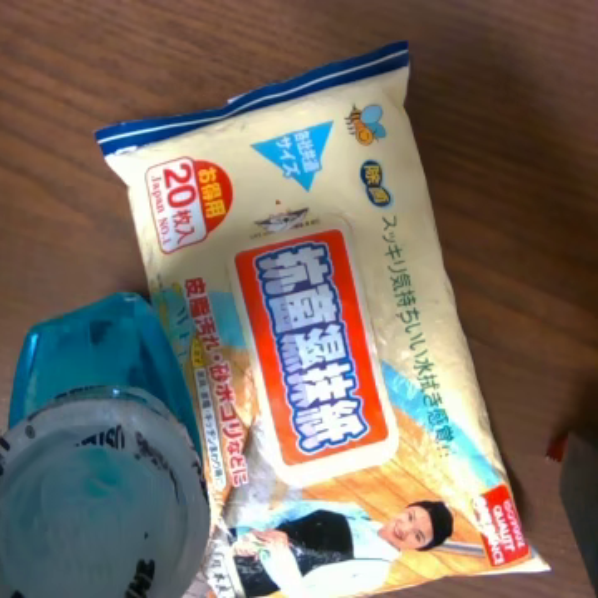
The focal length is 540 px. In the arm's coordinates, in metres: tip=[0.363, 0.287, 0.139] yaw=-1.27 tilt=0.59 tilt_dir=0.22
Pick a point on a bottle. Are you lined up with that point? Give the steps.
Bottle: at (97, 474)
Where the gripper would land: (256, 434)
Offset right in the picture ≈ -0.025 m
Offset up in the picture ≈ 0.007 m (measured parallel to the ground, though from here the point appears below the landing spot)
Picture right, in the arm's axes = (cos(yaw), sin(yaw)) = (cos(-1.27), sin(-1.27)) = (0.296, -0.955)
Picture up, in the arm's axes = (-sin(yaw), cos(yaw)) = (0.955, 0.296)
Move = offset right × picture right + offset up × picture up = -0.025 × (0.296, -0.955) + 0.007 × (0.955, 0.296) = (-0.001, 0.026) m
Target = tip + move = (0.363, 0.287) + (-0.001, 0.026) = (0.362, 0.313) m
Length of the move = √((-0.001)² + 0.026²) = 0.026 m
Lined up (within 0.02 m)? 0.026 ≥ 0.02, so no
